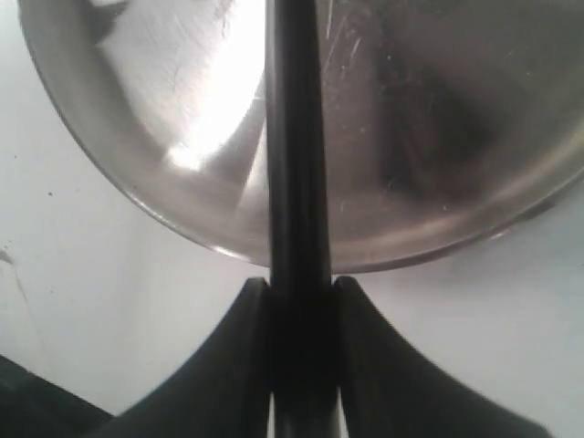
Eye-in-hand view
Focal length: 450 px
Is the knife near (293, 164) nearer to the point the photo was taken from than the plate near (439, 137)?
Yes
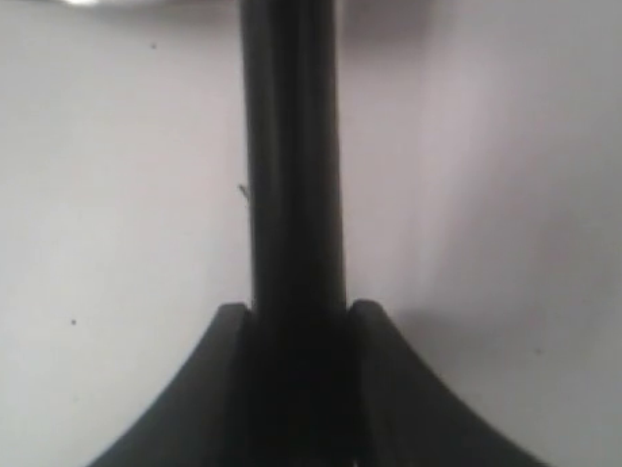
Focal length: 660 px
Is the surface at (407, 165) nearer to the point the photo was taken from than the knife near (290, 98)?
No
